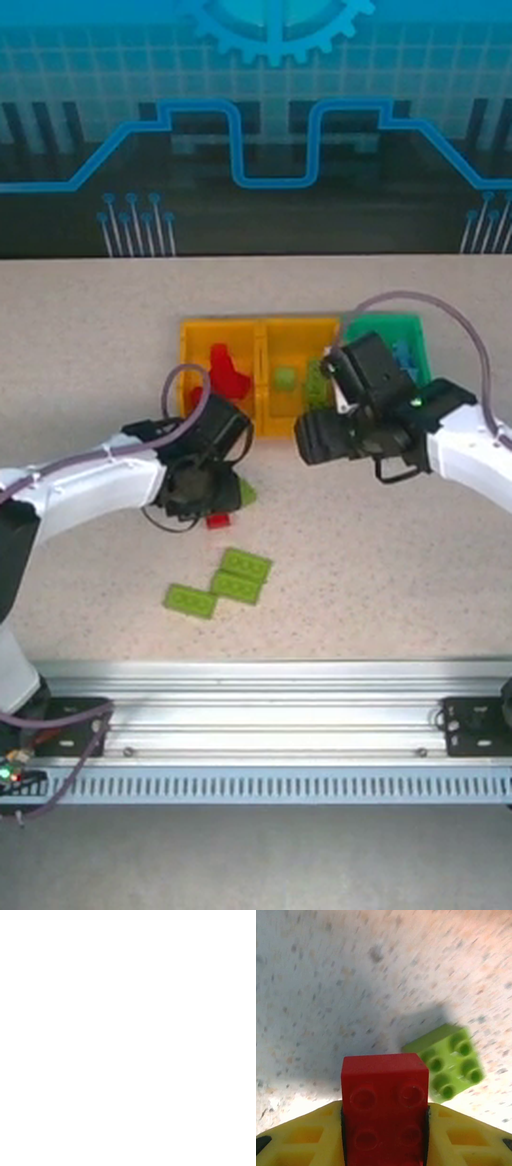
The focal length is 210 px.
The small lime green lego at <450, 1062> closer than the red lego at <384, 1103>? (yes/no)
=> no
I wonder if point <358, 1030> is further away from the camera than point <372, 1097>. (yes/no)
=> yes
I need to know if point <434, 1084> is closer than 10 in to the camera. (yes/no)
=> yes
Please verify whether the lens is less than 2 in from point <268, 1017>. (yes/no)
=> no
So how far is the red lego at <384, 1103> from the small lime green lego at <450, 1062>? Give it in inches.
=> about 1.8 in
